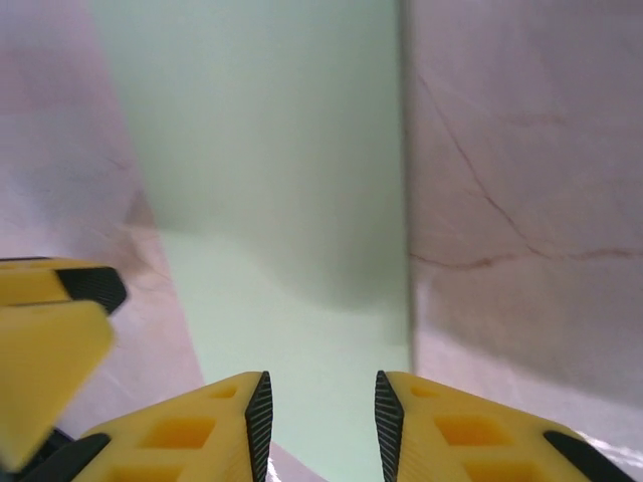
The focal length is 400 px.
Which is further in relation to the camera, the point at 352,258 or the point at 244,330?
the point at 244,330

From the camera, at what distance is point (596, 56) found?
63mm

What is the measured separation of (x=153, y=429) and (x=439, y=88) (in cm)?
8.1

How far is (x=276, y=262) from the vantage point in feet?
0.399

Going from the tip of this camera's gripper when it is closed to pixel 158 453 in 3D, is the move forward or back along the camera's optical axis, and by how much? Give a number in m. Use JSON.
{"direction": "back", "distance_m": 0.035}

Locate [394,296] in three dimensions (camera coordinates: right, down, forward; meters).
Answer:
(0.020, 0.014, 0.104)

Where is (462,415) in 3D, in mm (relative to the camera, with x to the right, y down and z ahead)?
(26, 30, 69)

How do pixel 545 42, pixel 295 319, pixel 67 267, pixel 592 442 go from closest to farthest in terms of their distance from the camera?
pixel 545 42, pixel 592 442, pixel 295 319, pixel 67 267

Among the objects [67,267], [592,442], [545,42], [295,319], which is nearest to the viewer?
[545,42]

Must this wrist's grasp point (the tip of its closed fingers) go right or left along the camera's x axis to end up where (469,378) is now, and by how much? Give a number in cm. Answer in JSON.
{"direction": "right", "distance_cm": 3.9}

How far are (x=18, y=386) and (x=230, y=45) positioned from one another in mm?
97

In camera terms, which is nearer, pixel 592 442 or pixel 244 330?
pixel 592 442

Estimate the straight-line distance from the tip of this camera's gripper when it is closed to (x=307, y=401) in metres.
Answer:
0.056

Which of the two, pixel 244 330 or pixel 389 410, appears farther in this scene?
pixel 244 330

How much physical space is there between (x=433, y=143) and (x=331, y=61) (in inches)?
1.13

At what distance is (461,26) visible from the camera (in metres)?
0.071

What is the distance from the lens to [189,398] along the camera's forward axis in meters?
0.075

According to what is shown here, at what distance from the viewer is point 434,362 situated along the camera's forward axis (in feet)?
0.349

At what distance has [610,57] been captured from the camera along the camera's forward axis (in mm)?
62

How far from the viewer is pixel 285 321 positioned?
0.132 metres

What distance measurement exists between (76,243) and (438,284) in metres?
0.171

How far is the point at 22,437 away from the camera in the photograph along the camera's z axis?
0.092m

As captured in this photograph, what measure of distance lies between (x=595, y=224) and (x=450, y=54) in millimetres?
42

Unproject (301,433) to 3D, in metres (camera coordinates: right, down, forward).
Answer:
(-0.006, 0.076, 0.155)

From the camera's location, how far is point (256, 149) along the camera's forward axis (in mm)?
107

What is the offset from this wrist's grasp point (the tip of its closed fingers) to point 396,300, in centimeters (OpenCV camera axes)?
(2.0, -2.0, 1.2)
